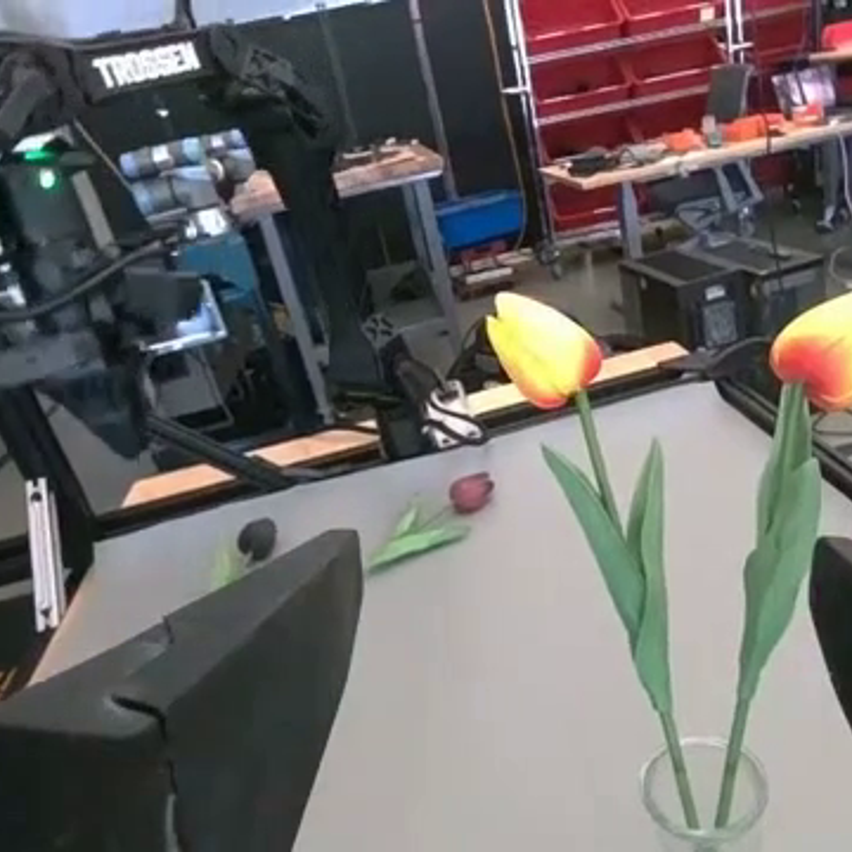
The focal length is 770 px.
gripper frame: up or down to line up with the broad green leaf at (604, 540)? In the gripper frame, the vertical direction toward the broad green leaf at (604, 540) is down.
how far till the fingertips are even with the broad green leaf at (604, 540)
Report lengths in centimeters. Around 15.8 centimeters forward.
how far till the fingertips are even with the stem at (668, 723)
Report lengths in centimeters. Around 14.1 centimeters forward.
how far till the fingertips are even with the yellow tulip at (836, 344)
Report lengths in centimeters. Around 12.8 centimeters forward.
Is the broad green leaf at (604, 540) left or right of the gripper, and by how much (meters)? Roughly 0.020 meters to the right for the broad green leaf at (604, 540).
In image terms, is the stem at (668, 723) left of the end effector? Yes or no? no
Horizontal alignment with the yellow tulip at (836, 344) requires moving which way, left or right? Right, judging by the image.
